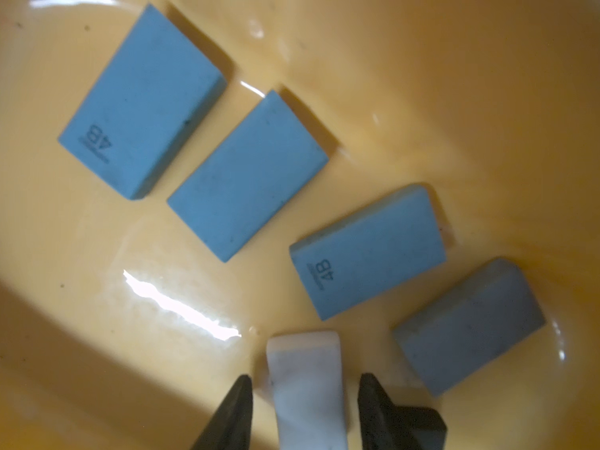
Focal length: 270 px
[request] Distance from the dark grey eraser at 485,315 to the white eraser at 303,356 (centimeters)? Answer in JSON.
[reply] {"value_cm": 6.0}
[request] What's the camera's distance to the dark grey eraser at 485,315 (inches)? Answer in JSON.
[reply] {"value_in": 3.3}
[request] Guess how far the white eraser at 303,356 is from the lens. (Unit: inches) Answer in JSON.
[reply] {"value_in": 3.5}
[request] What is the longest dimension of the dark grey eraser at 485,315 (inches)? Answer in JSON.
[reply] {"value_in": 1.7}
